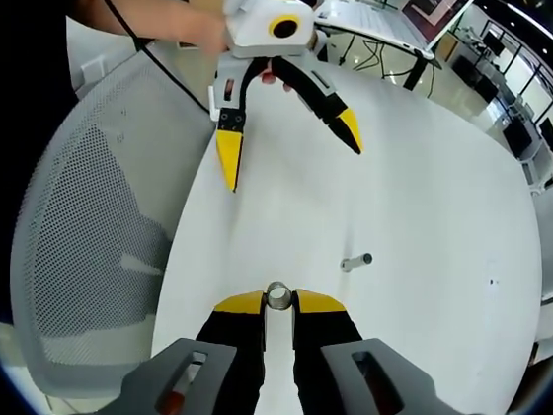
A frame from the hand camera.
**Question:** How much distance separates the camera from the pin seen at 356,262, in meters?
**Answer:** Looks like 0.201 meters.

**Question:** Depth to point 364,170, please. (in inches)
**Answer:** About 11.8 inches from the camera.

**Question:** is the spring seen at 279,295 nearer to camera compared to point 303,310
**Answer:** no

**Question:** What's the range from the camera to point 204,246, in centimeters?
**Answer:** Depth: 23.9 centimeters.

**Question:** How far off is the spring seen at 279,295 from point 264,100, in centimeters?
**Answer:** About 33.4 centimeters apart.

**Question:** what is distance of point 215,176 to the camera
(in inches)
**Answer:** Point 215,176 sits about 10.9 inches away.

